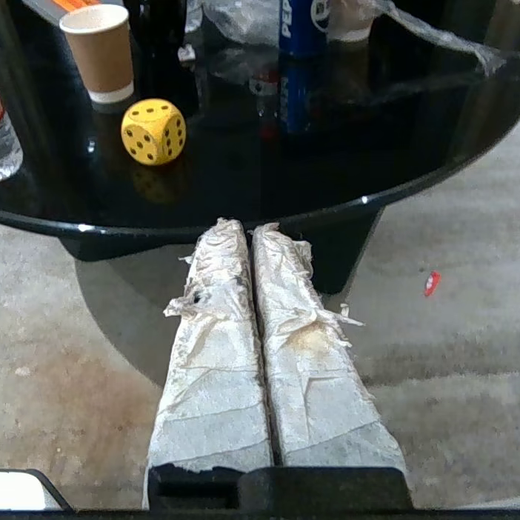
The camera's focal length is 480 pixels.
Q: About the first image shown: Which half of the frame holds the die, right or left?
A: left
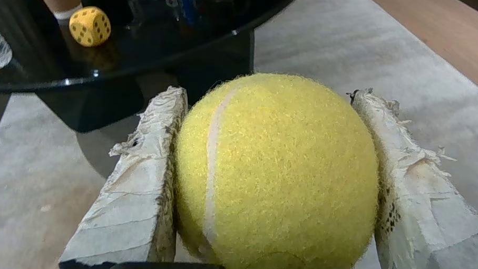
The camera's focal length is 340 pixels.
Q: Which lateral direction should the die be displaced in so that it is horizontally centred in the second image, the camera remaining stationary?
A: right
